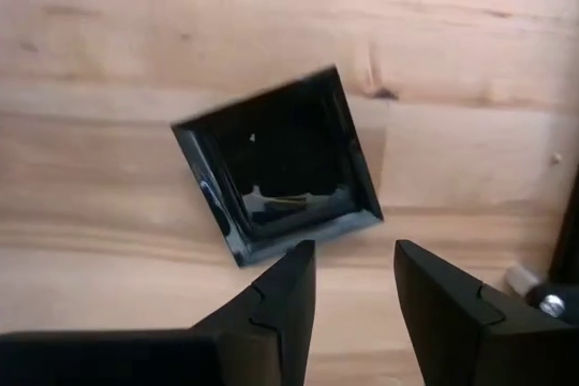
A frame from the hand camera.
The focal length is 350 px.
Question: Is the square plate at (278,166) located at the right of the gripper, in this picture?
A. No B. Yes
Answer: A

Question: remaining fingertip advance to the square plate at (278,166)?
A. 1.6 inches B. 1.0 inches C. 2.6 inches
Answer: A

